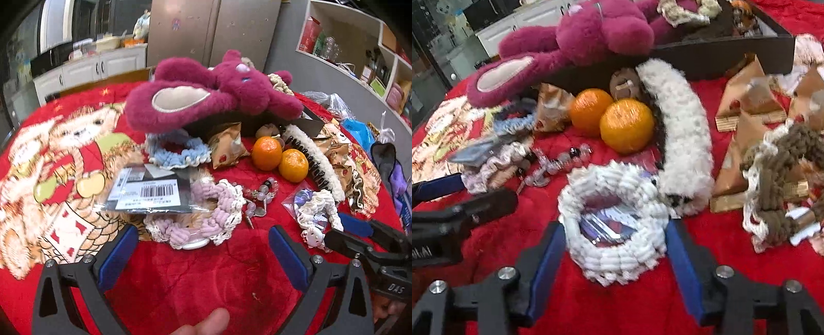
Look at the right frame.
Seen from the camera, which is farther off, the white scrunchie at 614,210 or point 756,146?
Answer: The white scrunchie at 614,210, it's more distant.
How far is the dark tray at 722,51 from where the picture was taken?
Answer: Roughly 181 mm.
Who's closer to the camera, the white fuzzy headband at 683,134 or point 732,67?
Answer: The white fuzzy headband at 683,134, it seems.
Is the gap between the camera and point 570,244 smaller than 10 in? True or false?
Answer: true
